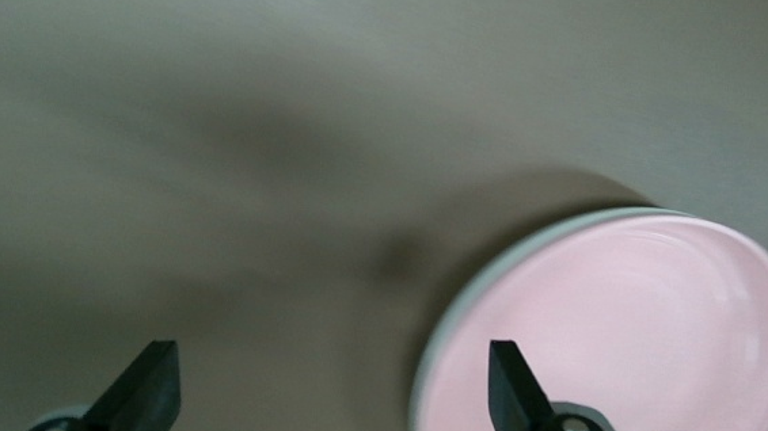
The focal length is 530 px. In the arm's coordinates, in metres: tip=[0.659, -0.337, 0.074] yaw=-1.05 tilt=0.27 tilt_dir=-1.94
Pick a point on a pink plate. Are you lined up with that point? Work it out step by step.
Pink plate: at (651, 317)
Going straight down, the gripper lands at: (314, 239)
Gap right in the picture: about 0.175 m
Gap up in the picture: about -0.059 m
Picture right, in the arm's axes = (cos(yaw), sin(yaw)) = (cos(-1.05), sin(-1.05)) = (0.498, -0.867)
Picture up, in the arm's axes = (-sin(yaw), cos(yaw)) = (0.867, 0.498)
Move = gap right * picture right + gap up * picture up = 0.175 * (0.498, -0.867) + (-0.059) * (0.867, 0.498) = (0.036, -0.181) m
Target = tip + move = (0.659, -0.337) + (0.036, -0.181) = (0.695, -0.518) m
Length of the move = sqrt(0.036^2 + (-0.181)^2) = 0.185 m
Lined up (within 0.02 m)? 0.185 >= 0.02, so no
